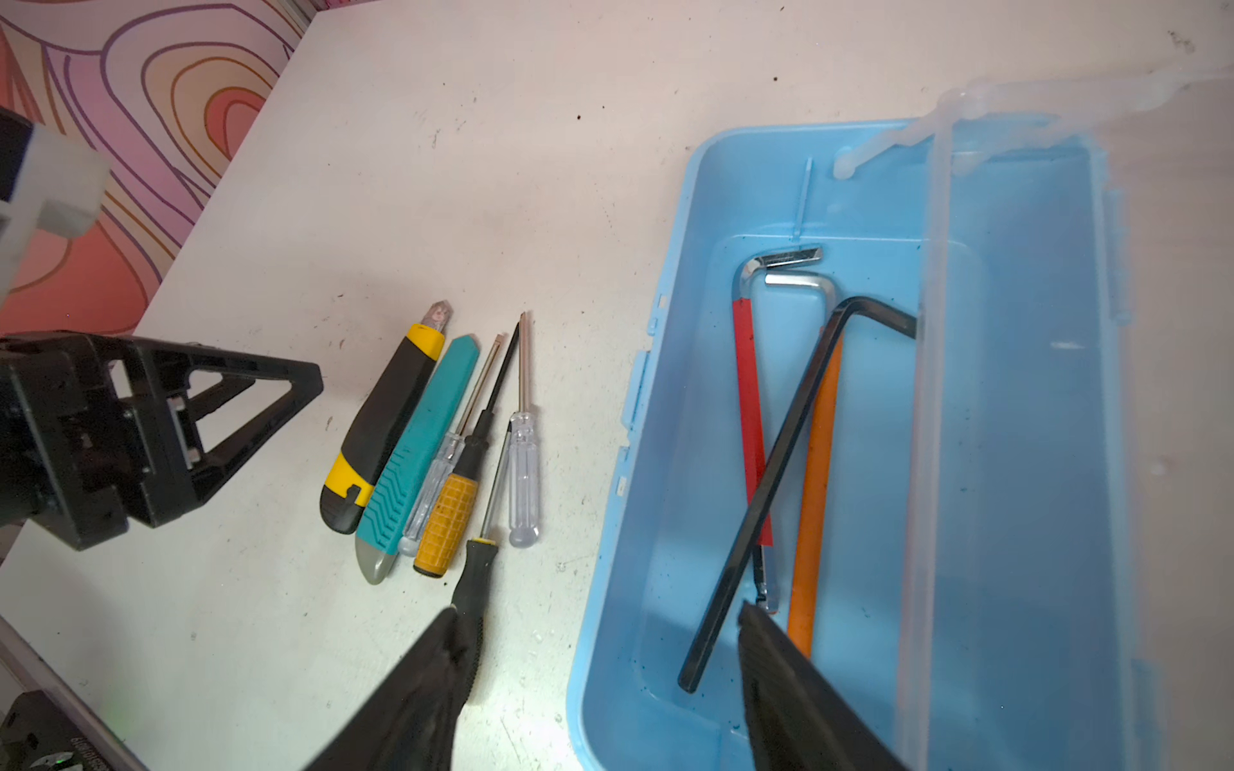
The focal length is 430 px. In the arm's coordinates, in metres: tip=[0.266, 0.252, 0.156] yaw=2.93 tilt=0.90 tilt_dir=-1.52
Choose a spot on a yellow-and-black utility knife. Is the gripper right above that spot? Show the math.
Yellow-and-black utility knife: at (383, 416)
Going straight down, the gripper lands at: (676, 597)
Gap right in the image: about -0.190 m
Gap up in the image: about 0.109 m
Image right, in the arm's axes = (cos(yaw), sin(yaw)) = (cos(2.93), sin(2.93)) = (-0.978, 0.210)
Image up, in the arm's axes = (-sin(yaw), cos(yaw)) = (-0.210, -0.978)
Move = gap right * image right + gap up * image up = -0.190 * (-0.978, 0.210) + 0.109 * (-0.210, -0.978) = (0.163, -0.147) m
Goal = tip + move = (0.266, 0.252) + (0.163, -0.147) = (0.429, 0.105) m
Distance to move = sqrt(0.163^2 + (-0.147)^2) = 0.219 m
Lined up (within 0.02 m)? 0.219 >= 0.02, so no
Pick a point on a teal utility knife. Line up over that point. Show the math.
Teal utility knife: at (396, 491)
Going straight down, the gripper lands at: (676, 597)
Gap right in the image: about -0.172 m
Gap up in the image: about 0.059 m
Image right, in the arm's axes = (cos(yaw), sin(yaw)) = (cos(2.93), sin(2.93)) = (-0.978, 0.210)
Image up, in the arm's axes = (-sin(yaw), cos(yaw)) = (-0.210, -0.978)
Move = gap right * image right + gap up * image up = -0.172 * (-0.978, 0.210) + 0.059 * (-0.210, -0.978) = (0.156, -0.094) m
Goal = tip + move = (0.266, 0.252) + (0.156, -0.094) = (0.422, 0.158) m
Distance to move = sqrt(0.156^2 + (-0.094)^2) = 0.182 m
Already lined up (within 0.02 m)? 0.182 >= 0.02, so no
